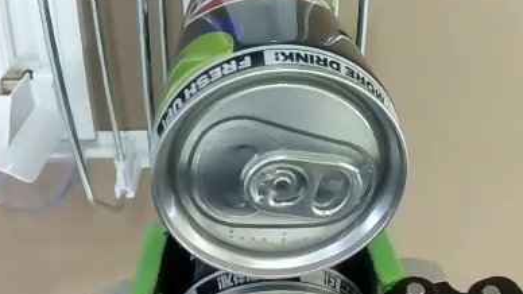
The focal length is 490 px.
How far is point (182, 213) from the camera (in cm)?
10.3
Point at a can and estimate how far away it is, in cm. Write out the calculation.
Pixel: (278, 171)
Endpoints: (155, 124), (398, 124)
Size in pixels = 398 - 155 = 243 px
Actual size ≈ 5.0 cm
Depth = focal length * actual size / size in pixels = 490 * 5.0 / 243 = 10.1 cm
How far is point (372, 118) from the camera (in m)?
0.097
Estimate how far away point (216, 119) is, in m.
0.098
